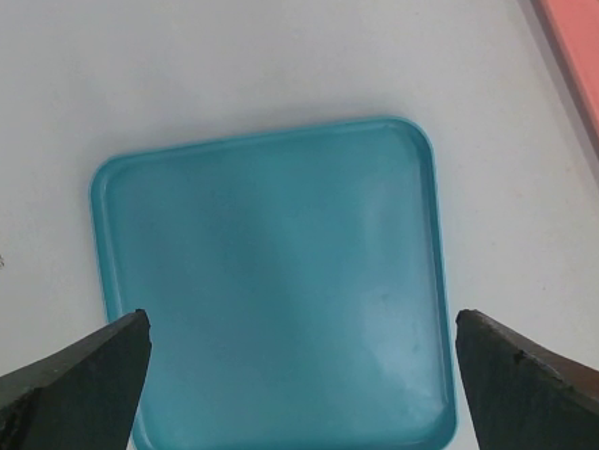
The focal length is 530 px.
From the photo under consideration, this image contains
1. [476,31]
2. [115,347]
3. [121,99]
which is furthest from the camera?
[121,99]

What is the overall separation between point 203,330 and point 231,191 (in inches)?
3.21

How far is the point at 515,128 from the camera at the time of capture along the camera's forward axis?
0.902 feet

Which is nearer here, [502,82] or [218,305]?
[502,82]

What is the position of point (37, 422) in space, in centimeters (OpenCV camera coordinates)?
(-4.4, 3.3, 8.7)

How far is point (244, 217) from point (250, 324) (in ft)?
0.201

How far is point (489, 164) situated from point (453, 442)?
6.27 inches

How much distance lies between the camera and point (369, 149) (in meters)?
0.283

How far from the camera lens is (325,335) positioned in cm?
29.7

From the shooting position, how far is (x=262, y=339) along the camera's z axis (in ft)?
0.989

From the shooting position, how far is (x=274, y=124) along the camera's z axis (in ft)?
0.945

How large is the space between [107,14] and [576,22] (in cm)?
24.2

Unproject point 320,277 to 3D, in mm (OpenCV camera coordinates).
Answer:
(12, 29, 294)

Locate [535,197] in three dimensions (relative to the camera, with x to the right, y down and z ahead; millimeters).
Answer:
(125, -14, 278)

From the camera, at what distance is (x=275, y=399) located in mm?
304

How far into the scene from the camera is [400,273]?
289mm

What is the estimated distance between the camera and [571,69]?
26.5 cm

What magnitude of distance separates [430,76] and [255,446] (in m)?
0.231

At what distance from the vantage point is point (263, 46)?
0.932 ft

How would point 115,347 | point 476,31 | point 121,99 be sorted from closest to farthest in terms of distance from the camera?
point 115,347, point 476,31, point 121,99

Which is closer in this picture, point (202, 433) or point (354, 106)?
point (354, 106)

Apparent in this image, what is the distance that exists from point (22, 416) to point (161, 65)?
0.240 meters
